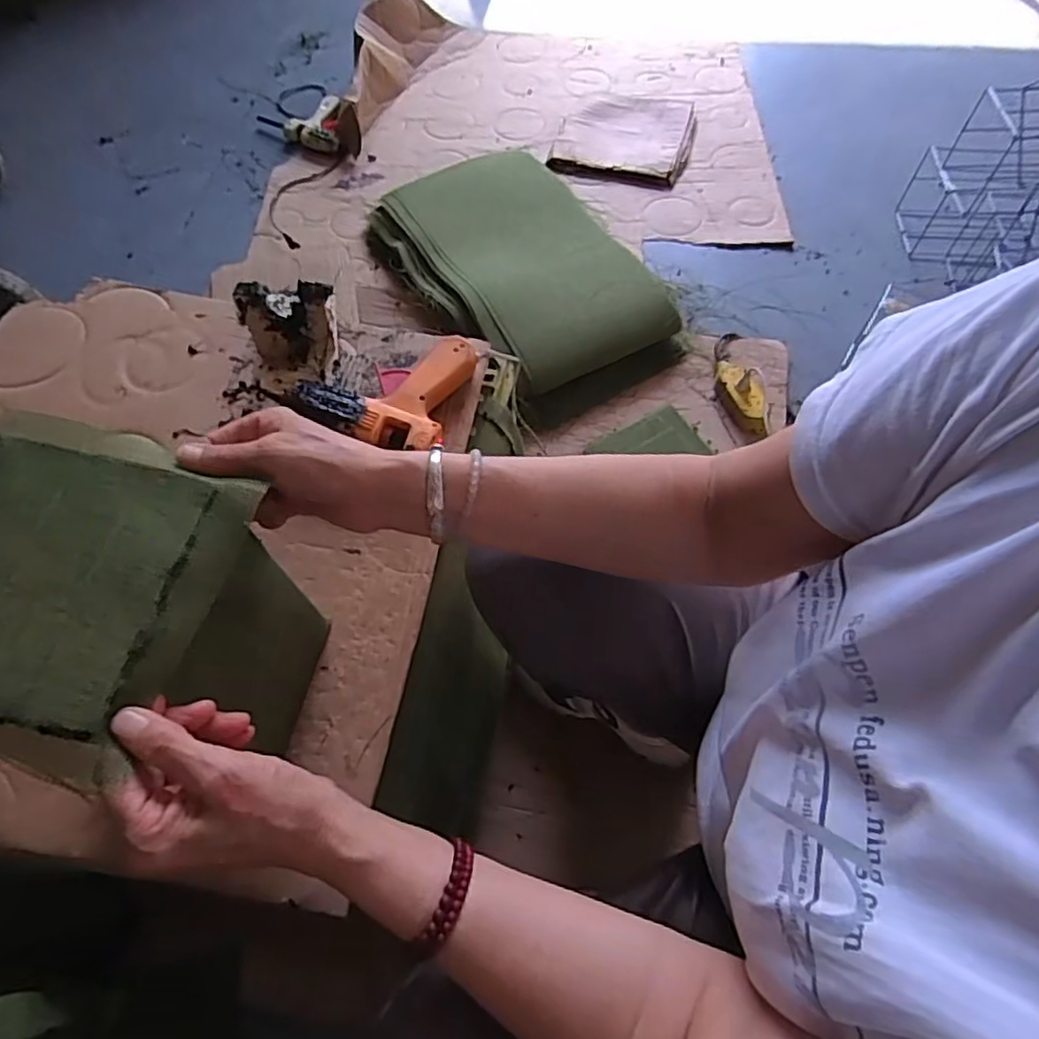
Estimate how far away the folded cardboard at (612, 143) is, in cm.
142.7
